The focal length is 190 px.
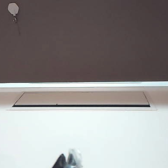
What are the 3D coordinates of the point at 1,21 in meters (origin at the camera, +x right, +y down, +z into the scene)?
(-0.239, -0.181, 0.567)

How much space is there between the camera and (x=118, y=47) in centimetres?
57.3

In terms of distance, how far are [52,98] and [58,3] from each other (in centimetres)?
26.7

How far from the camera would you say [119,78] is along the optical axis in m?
0.613

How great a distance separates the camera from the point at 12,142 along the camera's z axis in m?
0.396

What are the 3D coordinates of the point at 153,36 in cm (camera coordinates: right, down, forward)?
(19.6, -13.5, 55.3)

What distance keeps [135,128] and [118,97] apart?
151 millimetres

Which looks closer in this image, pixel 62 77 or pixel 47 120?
pixel 47 120

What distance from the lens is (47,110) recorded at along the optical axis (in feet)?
1.666

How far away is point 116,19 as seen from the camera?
541mm

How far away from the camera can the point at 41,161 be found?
1.124 ft

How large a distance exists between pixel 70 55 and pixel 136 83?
0.226m

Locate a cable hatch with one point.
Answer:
[82,99]

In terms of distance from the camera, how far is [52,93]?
60.0cm

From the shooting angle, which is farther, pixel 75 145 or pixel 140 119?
pixel 140 119

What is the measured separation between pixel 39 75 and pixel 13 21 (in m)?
0.175

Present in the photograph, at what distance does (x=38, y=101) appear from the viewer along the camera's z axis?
1.839 ft

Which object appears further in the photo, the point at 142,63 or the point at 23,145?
the point at 142,63
